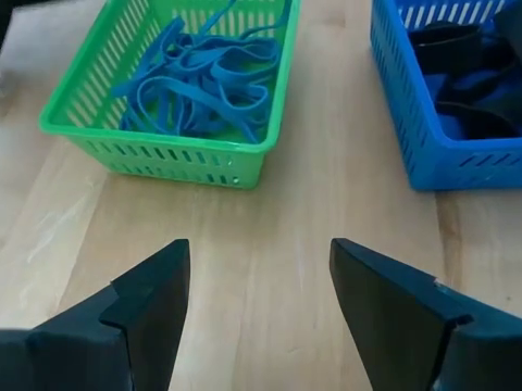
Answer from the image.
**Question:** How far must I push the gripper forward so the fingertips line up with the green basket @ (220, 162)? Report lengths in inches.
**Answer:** 2.6 in.

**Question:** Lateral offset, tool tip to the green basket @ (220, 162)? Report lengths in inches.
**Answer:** Left by 0.5 in.

